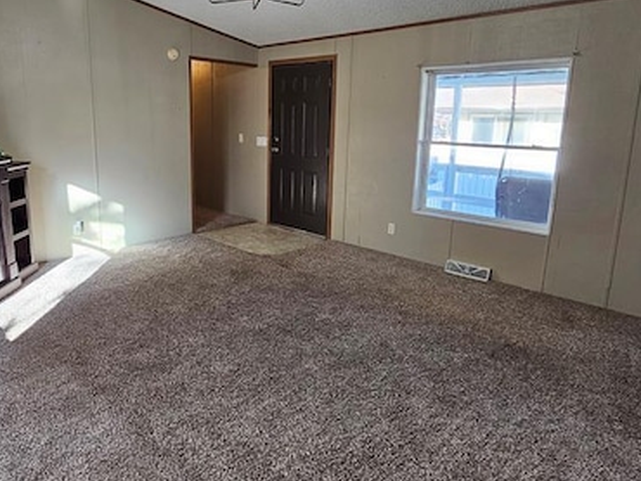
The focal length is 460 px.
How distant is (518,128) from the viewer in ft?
13.7

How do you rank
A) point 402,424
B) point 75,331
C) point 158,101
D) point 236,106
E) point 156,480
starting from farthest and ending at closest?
point 236,106, point 158,101, point 75,331, point 402,424, point 156,480

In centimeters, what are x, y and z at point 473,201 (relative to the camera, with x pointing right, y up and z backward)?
(143, 40, -459)

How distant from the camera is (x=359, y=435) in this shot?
7.31 feet

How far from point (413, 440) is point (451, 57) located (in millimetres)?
3400

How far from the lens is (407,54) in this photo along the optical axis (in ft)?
14.9

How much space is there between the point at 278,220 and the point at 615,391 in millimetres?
4107

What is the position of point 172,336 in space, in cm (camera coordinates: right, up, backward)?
(-100, -63, -299)

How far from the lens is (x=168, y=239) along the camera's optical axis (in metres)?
5.18

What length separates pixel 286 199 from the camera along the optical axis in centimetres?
590

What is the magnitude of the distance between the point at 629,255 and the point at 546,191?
0.77 m

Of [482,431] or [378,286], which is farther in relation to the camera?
[378,286]

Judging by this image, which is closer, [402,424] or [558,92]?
[402,424]

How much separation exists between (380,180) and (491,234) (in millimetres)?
1243

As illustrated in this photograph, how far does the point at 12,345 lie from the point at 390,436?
2.33 m

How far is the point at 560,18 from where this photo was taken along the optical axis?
3.69m

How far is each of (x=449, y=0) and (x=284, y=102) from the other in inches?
93.0

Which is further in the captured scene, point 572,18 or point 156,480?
point 572,18

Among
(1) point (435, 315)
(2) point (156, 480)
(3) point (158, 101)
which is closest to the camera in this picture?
(2) point (156, 480)

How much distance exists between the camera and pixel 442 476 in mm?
2027

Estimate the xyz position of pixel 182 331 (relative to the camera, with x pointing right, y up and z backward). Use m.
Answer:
(-0.95, -0.61, -3.07)

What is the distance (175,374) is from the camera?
2.57 metres

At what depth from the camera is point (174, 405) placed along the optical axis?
2.31 meters
